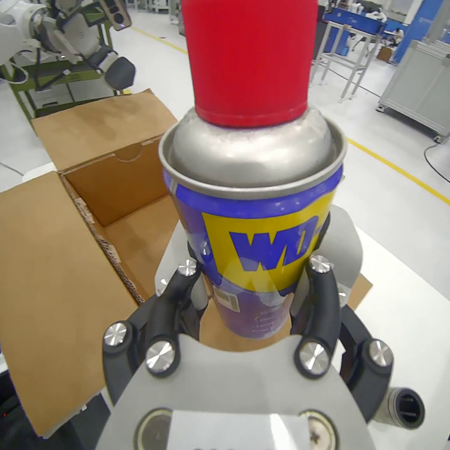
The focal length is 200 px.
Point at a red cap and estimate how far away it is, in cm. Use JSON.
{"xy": [250, 50], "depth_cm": 4.5}
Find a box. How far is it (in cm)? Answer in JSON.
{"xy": [74, 244], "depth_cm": 23.1}
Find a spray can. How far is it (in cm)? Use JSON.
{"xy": [254, 169], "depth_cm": 5.7}
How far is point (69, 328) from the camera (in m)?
0.182
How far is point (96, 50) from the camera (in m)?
0.304
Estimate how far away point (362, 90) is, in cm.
331.8
